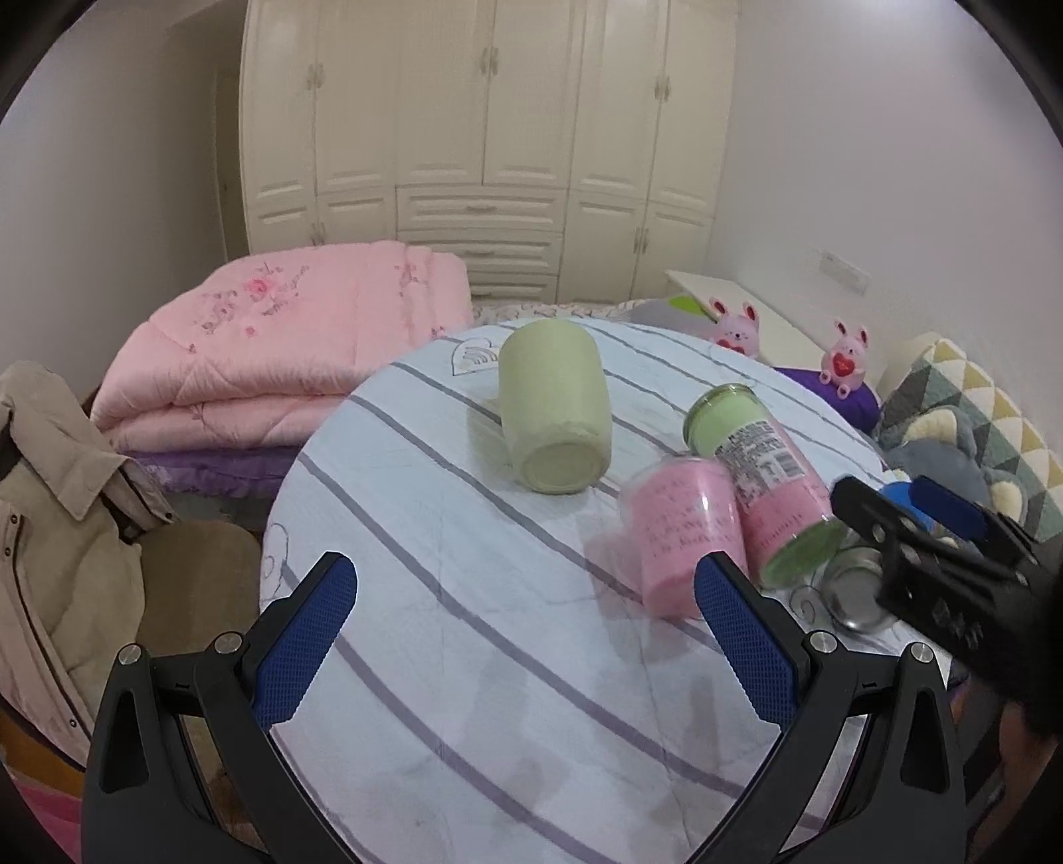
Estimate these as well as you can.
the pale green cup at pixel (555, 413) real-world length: 0.122 meters.
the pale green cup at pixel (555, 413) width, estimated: 0.069 meters.
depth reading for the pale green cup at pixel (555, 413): 0.232 meters.
